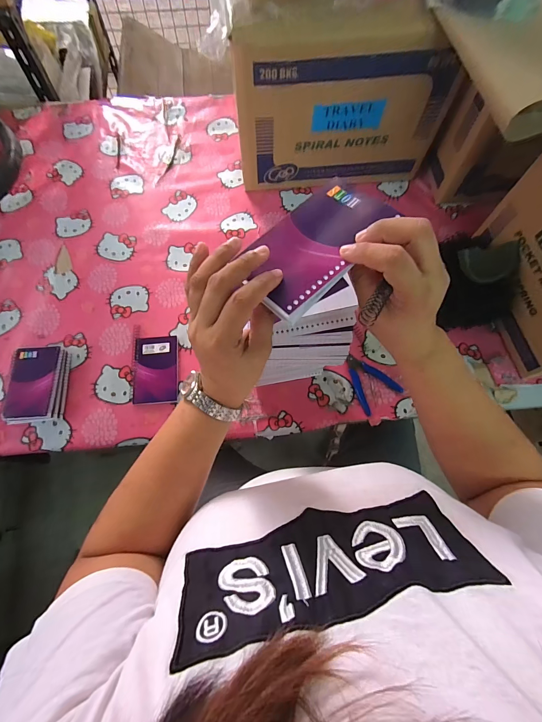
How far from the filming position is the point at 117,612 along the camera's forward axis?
223 mm

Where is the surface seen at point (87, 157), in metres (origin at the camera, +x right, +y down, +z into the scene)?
(-0.448, -0.498, 0.787)

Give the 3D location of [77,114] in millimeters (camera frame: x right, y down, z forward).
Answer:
(-504, -642, 838)

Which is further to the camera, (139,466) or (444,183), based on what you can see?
(444,183)

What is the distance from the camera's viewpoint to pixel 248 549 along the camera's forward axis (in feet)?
0.780

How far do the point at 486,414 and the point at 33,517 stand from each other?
1.423 metres

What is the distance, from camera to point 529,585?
19.1 centimetres

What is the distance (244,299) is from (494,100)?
19.43 inches

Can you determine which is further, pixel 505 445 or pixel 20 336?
pixel 20 336

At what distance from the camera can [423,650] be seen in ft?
0.556

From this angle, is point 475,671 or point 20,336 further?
point 20,336

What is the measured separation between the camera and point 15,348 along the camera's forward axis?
2.014 feet

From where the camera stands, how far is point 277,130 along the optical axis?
0.625 m

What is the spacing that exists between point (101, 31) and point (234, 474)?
178.6 cm

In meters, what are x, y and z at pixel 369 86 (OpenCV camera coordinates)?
(0.174, -0.485, 0.570)

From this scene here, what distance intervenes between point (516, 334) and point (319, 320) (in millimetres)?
446

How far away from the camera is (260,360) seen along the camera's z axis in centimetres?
28.2

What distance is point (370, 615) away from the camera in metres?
0.191

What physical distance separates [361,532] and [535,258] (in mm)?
555

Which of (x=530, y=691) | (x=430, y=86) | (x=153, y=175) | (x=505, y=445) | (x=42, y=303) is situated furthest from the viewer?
(x=153, y=175)

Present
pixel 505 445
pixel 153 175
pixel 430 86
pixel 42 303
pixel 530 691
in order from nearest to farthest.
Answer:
pixel 530 691 → pixel 505 445 → pixel 430 86 → pixel 42 303 → pixel 153 175

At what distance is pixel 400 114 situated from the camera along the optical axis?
61.6cm

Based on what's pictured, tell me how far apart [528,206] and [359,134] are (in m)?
0.340
